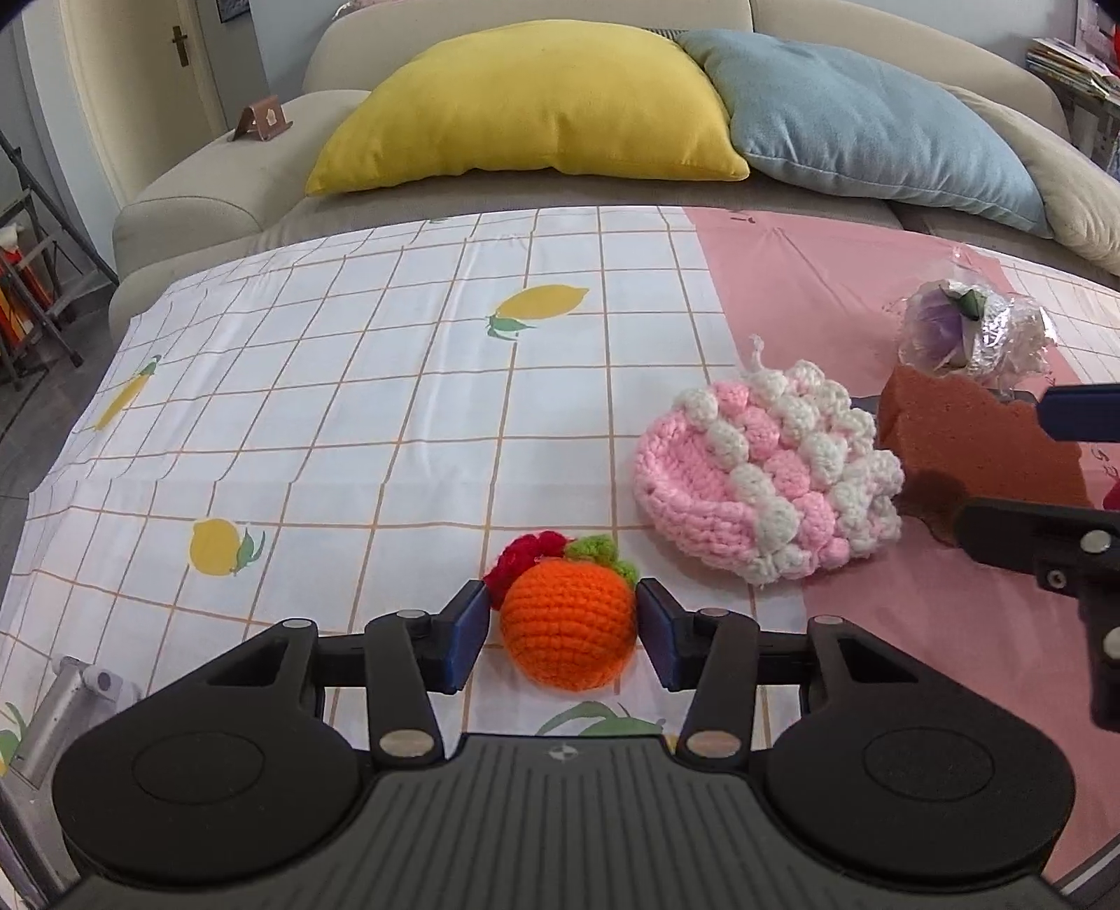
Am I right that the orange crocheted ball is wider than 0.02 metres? yep
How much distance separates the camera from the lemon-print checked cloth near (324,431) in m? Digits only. 0.249
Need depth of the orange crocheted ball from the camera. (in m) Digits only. 0.132
